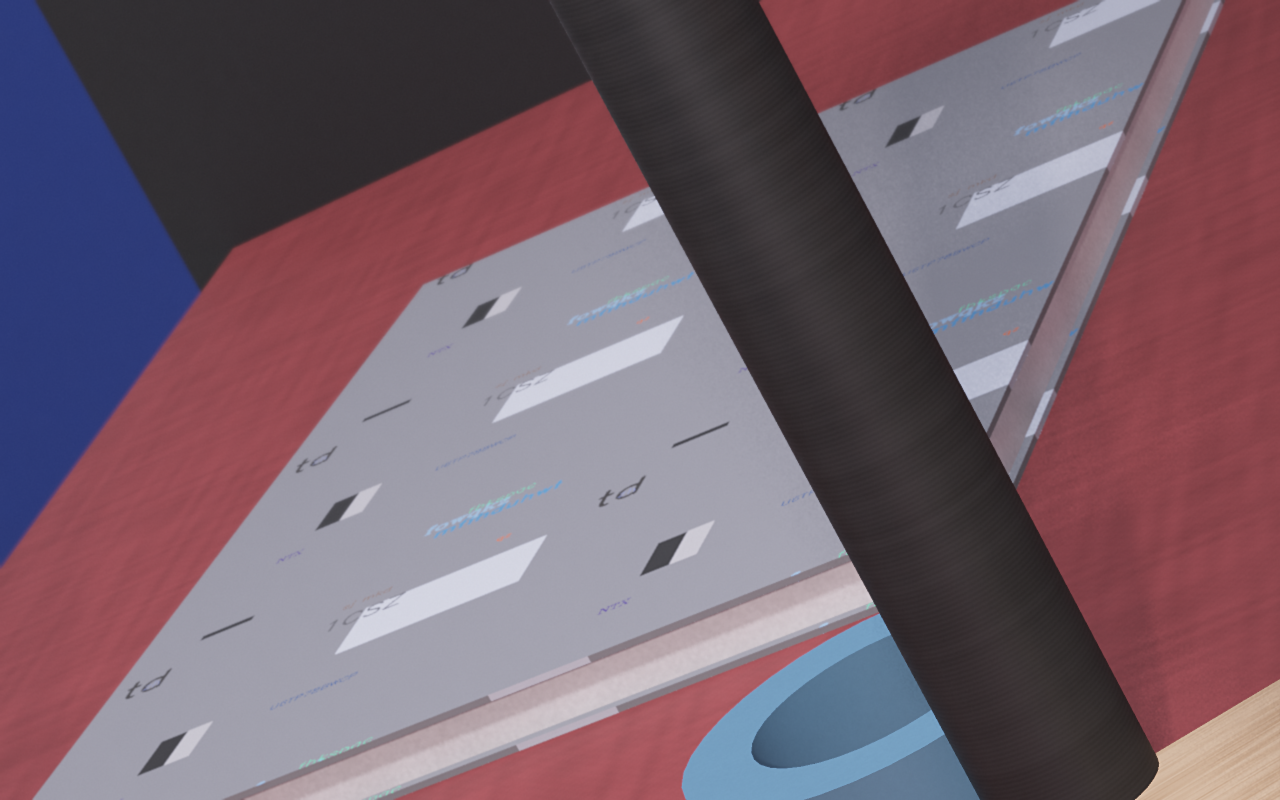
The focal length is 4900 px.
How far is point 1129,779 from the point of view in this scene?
0.53m

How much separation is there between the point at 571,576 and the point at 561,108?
1.188 ft

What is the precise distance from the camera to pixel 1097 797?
52.3 centimetres

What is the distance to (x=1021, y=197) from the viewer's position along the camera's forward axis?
76.5 centimetres

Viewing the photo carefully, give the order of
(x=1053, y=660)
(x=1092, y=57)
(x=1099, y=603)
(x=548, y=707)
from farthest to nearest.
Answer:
(x=1092, y=57), (x=548, y=707), (x=1099, y=603), (x=1053, y=660)

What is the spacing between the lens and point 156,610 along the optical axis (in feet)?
2.75

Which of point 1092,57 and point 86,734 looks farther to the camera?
point 1092,57

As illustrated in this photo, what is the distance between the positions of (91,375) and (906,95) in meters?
1.04

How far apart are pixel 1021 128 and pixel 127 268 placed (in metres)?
1.08

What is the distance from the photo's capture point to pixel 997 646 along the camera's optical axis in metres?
0.52

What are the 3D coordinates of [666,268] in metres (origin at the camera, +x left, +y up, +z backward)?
(-0.005, 0.022, -0.837)

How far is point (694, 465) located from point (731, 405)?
2.2 cm

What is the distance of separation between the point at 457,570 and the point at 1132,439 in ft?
0.39

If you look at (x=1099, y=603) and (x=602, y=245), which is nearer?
(x=1099, y=603)

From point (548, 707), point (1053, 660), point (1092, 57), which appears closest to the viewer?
point (1053, 660)

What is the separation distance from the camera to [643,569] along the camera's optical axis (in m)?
0.69

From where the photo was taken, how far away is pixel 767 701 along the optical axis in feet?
1.90

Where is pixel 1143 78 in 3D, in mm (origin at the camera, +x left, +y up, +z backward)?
(-82, 52, -794)

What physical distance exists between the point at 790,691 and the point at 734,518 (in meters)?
0.11

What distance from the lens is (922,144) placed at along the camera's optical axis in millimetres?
827

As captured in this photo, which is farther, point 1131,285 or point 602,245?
point 602,245

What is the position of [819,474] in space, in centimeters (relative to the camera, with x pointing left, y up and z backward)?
(-1.9, -0.8, -51.7)

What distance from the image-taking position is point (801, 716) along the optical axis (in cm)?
57.7
